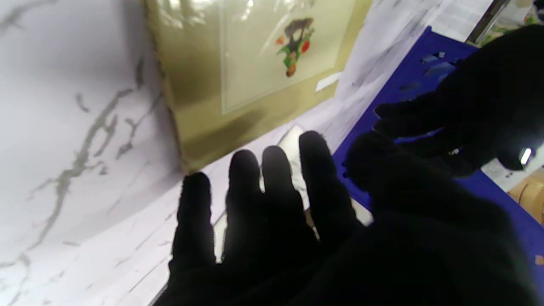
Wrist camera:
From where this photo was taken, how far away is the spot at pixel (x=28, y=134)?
7.2 cm
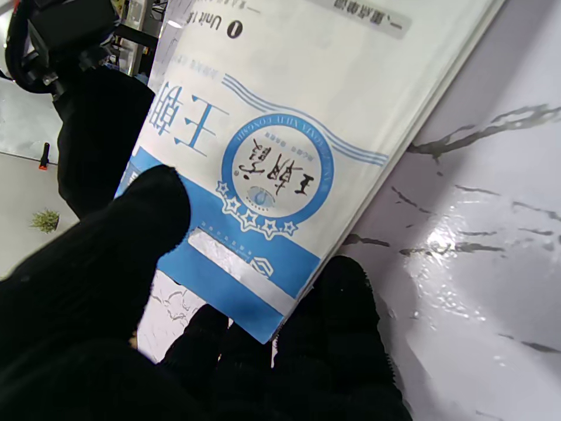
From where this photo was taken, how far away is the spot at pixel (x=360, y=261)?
14.1 cm
